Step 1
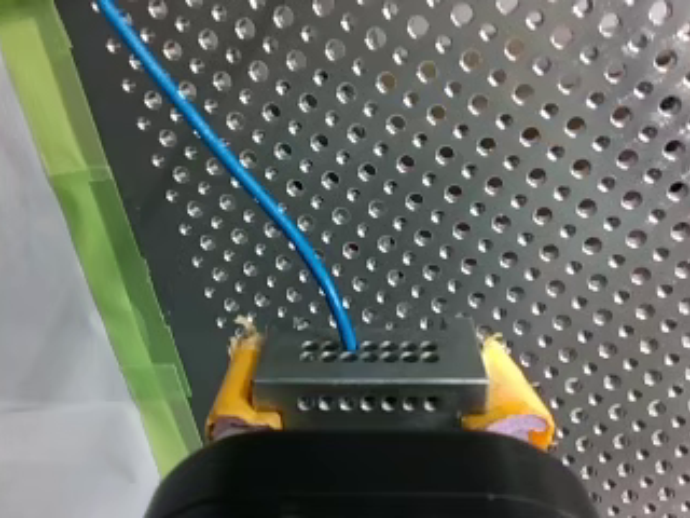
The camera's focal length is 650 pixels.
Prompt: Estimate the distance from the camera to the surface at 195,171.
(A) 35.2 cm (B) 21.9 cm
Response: A

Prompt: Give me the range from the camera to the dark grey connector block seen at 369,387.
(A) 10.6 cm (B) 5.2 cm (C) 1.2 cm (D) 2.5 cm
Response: A

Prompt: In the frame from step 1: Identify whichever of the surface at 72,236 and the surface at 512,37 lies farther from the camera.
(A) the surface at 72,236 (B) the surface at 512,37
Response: A

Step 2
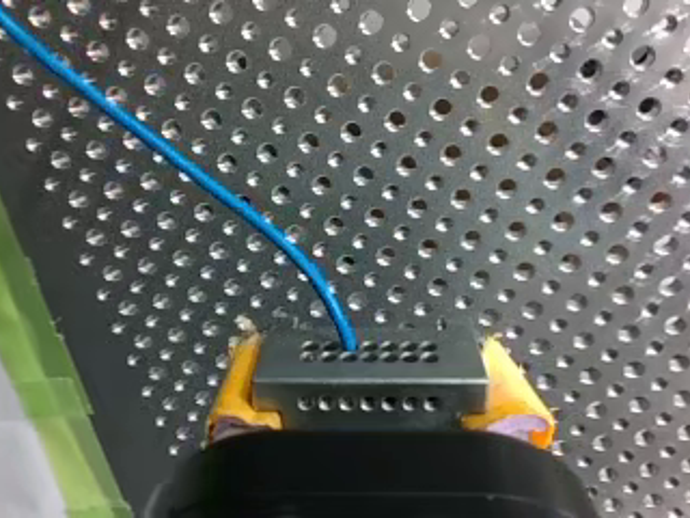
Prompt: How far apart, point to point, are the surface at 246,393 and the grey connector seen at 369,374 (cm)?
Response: 2.3 cm

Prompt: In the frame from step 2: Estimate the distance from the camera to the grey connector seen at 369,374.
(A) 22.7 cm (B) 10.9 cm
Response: B

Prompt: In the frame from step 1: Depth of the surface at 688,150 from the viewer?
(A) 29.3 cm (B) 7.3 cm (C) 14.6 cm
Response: A

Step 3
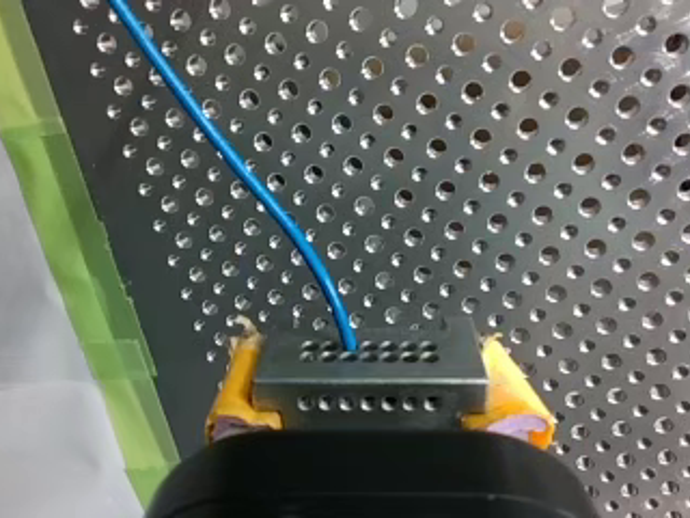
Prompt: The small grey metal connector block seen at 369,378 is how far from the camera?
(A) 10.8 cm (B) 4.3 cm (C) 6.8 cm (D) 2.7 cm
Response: A

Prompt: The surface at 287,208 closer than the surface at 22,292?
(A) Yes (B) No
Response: A

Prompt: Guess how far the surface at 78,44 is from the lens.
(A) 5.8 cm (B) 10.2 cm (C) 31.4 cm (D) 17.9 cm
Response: C

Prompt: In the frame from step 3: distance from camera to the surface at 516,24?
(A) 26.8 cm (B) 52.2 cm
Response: A

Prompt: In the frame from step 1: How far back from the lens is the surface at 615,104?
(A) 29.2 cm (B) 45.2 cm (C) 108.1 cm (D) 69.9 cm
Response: A

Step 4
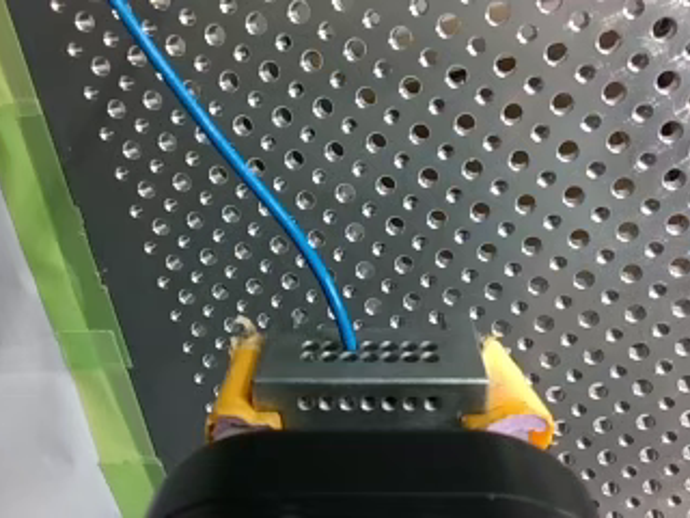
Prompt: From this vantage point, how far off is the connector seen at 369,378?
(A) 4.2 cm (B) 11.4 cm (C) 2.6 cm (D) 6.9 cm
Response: B

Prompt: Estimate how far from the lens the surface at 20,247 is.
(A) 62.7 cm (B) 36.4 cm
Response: B

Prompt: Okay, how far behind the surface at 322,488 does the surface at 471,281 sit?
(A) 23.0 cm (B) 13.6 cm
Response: A

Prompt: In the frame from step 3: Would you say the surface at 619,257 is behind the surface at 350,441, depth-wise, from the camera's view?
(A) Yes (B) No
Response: A

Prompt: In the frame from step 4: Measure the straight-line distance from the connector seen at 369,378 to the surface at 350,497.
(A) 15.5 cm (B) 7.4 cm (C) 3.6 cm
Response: C

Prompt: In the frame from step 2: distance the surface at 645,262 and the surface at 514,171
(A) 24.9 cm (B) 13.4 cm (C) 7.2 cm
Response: C

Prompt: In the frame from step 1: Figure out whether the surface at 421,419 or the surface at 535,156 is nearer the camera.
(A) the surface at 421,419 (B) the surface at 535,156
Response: A

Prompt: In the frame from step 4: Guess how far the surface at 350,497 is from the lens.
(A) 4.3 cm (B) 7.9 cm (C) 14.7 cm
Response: B

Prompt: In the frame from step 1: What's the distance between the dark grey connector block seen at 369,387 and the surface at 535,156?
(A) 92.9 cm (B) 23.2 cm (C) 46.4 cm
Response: B

